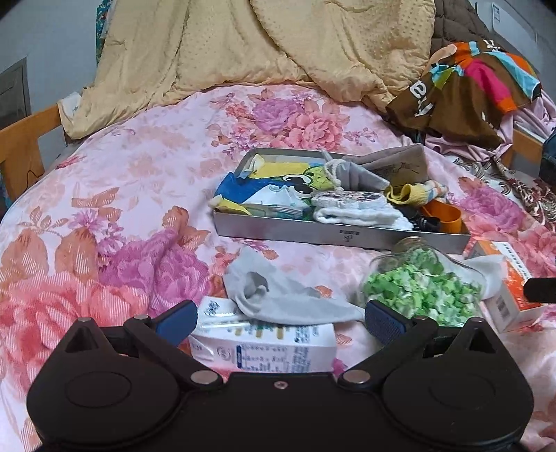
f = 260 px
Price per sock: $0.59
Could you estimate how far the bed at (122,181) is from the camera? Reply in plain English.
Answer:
Its depth is about 279 mm.
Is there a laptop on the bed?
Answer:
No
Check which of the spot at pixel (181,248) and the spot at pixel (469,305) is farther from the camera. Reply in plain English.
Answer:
the spot at pixel (181,248)
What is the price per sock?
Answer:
The price per sock is $0.59.
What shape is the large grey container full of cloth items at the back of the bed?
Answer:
Rectangular
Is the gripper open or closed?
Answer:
Open
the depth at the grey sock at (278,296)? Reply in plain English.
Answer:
Roughly 199 mm from the viewpoint.
